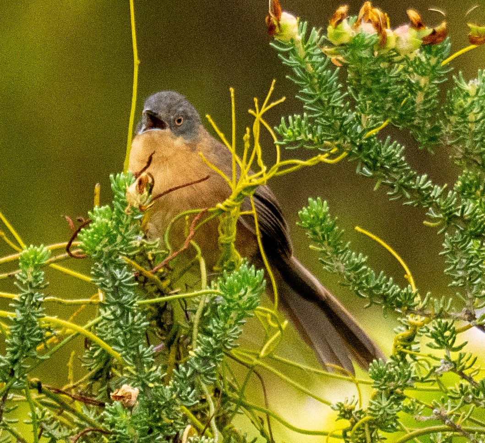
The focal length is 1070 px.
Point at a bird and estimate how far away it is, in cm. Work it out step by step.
Position in the image: (182, 166)
Edges: (142, 114), (365, 368)
Size in pixels = sqrt((365 - 142)^2 + (368 - 114)^2) = 338 px
True size: about 14.0 cm
Distance from the camera = focal length * true size / size in pixels = 1070 * 14.0 / 338 = 44.3 cm
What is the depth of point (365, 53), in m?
0.280
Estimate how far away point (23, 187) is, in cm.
55.3
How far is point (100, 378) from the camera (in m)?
0.313
